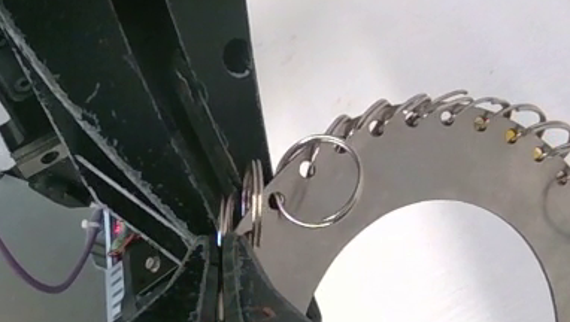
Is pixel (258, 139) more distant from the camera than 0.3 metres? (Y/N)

N

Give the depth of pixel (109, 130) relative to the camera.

14 centimetres

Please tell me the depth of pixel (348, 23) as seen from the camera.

51 centimetres

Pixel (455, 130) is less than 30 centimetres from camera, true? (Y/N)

Y

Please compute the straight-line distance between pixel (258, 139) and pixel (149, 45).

4 centimetres

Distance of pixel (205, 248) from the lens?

13 centimetres

